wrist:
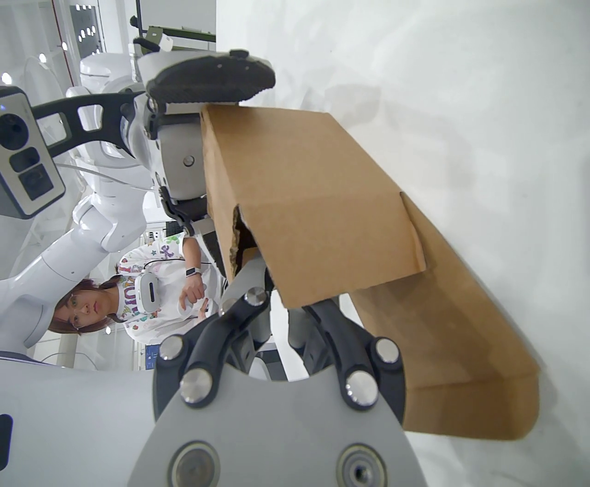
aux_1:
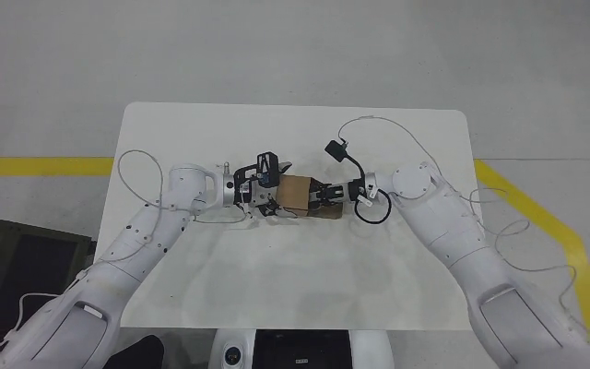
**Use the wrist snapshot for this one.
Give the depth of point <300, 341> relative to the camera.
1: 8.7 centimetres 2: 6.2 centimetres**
1

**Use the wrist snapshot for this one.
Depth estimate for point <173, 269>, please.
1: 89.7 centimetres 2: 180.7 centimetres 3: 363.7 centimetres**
1

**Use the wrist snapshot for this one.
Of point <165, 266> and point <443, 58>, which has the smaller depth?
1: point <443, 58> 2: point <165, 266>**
1

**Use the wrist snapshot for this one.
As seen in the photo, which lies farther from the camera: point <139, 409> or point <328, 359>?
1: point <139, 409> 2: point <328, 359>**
1

